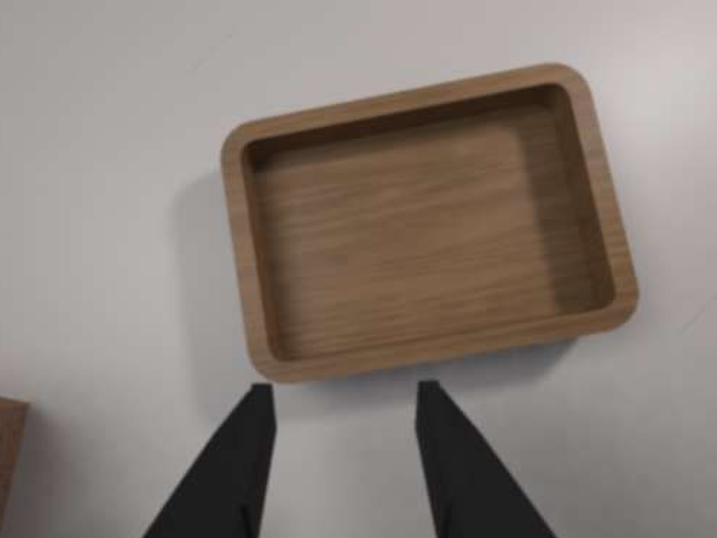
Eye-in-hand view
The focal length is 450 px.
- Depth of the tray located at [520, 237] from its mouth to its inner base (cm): 1.6
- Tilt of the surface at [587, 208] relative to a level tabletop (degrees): 90
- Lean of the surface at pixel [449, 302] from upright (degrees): 90
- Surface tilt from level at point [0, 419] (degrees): 90
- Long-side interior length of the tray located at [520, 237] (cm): 11.7
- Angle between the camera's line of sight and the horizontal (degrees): 83
